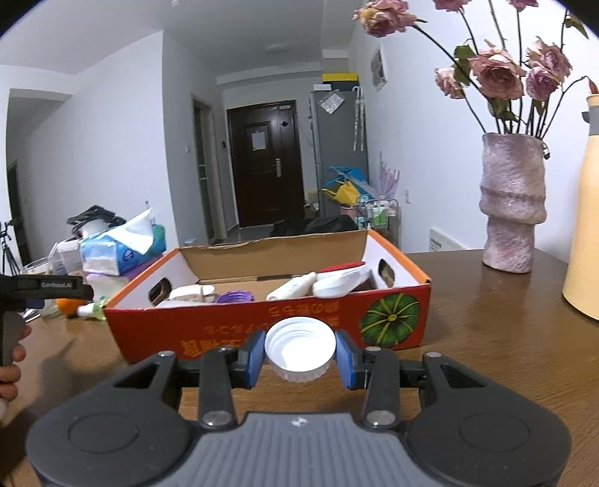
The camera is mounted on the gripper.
Input: Estimate depth: the pale cream block at (191, 291). Roughly is fine. Write numbers in words.
Output: Thirty-four centimetres
Input: Between the small white tube-like bottle at (292, 287) and the pale cream block at (191, 291), what's the distance? Roughly is fine. Write numbers in words.
Output: Thirteen centimetres
Input: How much distance separates the camera from the white ribbed plastic bottle cap at (300, 350)? Roughly is fine. Write numbers in words.
Output: Thirteen centimetres
Input: The small white tube-like bottle at (292, 287) vs the brown wooden table at (487, 337): is the first one farther from the camera? Return a boolean.
Output: True
Input: How long would a straight line from the brown wooden table at (487, 337) to the spot at (167, 55) be? Roughly is fine. Write numbers in words.
Output: Three hundred thirty-one centimetres
Input: Now find how far the white ribbed plastic bottle cap at (300, 350) is from the spot at (150, 330). Roughly is fine. Write numbers in words.
Output: Nineteen centimetres
